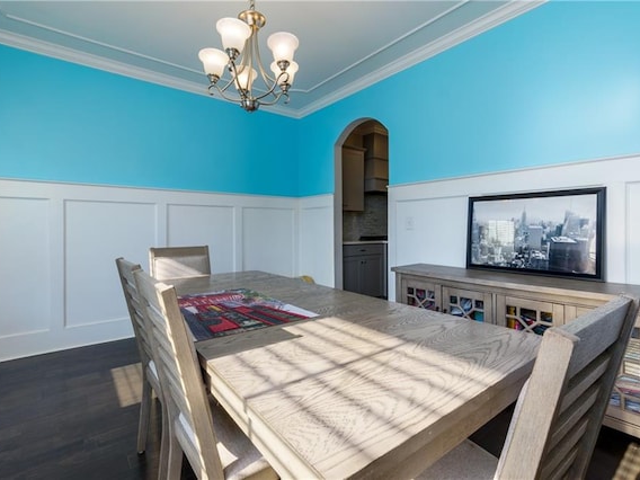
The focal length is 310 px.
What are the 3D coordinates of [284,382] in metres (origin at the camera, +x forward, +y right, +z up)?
(0.72, -0.08, -0.33)

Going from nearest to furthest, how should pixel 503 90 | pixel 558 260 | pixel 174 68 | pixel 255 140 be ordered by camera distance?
pixel 558 260 → pixel 503 90 → pixel 174 68 → pixel 255 140

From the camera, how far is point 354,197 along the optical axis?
465 centimetres

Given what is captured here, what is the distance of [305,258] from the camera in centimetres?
417

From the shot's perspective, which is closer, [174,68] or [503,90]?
[503,90]

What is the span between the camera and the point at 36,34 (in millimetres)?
2421

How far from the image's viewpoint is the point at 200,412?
0.76 metres

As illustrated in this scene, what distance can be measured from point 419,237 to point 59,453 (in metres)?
2.80

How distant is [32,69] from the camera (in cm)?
253

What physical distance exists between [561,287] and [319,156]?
290 cm

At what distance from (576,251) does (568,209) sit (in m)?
0.27

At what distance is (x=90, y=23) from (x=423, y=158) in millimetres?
2895

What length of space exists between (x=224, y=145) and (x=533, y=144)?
297 centimetres

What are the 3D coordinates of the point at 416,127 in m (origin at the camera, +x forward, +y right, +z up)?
(2.91, 0.88, 1.03)

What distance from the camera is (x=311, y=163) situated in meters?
4.07

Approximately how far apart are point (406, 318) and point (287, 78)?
4.57ft

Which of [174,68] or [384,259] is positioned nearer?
[174,68]

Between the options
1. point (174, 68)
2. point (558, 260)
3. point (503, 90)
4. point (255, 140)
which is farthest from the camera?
point (255, 140)

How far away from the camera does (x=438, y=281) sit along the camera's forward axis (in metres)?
2.20

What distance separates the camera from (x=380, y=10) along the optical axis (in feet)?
7.45

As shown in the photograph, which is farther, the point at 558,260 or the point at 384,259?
the point at 384,259

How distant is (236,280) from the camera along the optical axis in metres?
2.06

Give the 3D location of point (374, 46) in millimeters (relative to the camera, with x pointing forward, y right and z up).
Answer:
(2723, 469, 1681)
